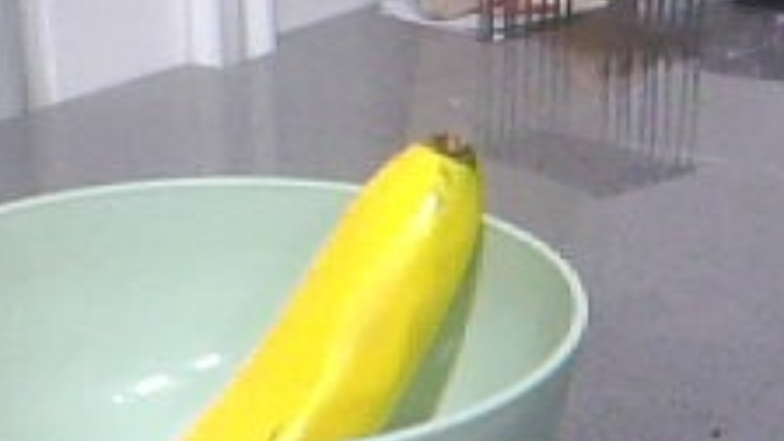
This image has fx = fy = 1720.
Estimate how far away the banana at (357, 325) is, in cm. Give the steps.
Actual span ≈ 4.2 cm
Opposite edges: (300, 284), (419, 370)
Span in the image = √((419 - 300)² + (370 - 284)²) = 147 px
Distance = focal length · actual span / span in the image = 1720 · 4.2 / 147 = 49.1 cm
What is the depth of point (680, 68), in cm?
105.6
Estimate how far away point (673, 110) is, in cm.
97.7
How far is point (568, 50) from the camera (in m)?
1.085
